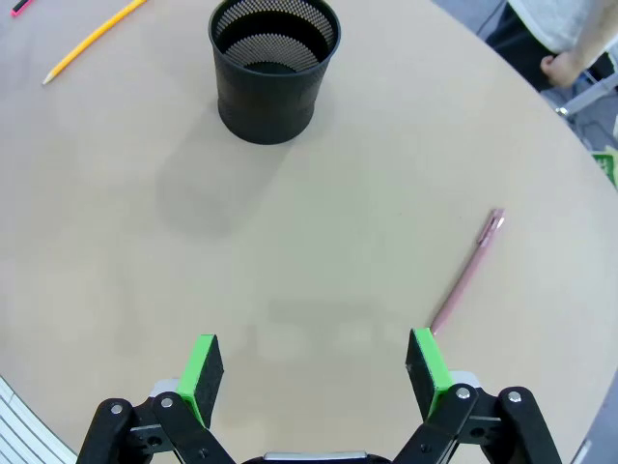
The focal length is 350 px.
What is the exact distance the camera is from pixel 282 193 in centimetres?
27.5

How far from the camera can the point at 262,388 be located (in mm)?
251

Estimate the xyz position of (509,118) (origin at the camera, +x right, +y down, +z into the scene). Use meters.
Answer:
(0.219, -0.134, 0.325)

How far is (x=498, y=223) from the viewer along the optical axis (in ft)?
0.97

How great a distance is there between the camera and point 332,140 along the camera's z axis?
0.29 metres

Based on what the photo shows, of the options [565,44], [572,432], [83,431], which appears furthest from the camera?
[565,44]

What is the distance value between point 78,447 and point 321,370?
0.23 meters

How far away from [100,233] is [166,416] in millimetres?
212

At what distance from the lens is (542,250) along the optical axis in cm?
30.8

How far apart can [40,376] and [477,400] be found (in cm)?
31.6

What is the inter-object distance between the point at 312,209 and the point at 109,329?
0.19 meters

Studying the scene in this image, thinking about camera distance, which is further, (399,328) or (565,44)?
(565,44)

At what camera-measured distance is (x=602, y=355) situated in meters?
0.31

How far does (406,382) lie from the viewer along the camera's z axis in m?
0.27

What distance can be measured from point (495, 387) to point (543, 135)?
11.09 inches

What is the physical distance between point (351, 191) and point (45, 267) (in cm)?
26.6

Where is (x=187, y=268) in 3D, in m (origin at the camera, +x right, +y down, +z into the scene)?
(-0.092, 0.021, 0.255)

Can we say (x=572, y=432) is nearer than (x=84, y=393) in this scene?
No

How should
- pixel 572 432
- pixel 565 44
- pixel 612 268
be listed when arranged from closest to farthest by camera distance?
pixel 572 432, pixel 612 268, pixel 565 44

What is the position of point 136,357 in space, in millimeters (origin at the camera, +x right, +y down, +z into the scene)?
(-133, 90, 239)

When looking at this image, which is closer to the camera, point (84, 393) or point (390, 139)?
point (84, 393)

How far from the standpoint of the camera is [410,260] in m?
0.28

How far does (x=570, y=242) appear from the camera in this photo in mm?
317
